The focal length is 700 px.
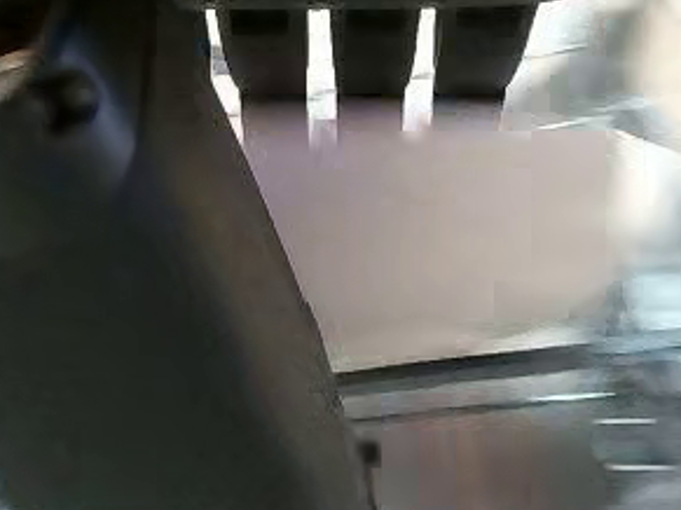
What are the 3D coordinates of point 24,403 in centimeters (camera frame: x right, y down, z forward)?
(-2.8, 1.3, 6.1)

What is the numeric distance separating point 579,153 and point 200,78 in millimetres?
71

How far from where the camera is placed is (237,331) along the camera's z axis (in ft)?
0.203

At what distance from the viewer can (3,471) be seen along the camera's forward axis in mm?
67

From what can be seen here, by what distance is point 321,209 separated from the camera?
0.352ft

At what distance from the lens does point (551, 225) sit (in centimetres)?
11.5

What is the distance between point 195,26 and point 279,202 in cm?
4.4

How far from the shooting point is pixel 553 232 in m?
0.115

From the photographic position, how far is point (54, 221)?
52mm

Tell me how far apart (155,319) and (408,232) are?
5.9 centimetres

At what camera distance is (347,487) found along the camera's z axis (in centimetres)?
7.8

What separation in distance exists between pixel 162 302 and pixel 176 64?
0.065ft

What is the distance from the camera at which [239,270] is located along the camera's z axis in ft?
0.203

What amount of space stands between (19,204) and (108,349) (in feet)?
0.047

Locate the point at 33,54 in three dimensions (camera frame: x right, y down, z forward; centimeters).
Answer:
(-2.2, -1.4, 4.9)

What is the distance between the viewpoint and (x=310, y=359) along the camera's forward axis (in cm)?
7.2

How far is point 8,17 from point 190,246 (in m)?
0.022

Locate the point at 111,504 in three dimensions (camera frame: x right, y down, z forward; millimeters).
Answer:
(-23, 25, 69)
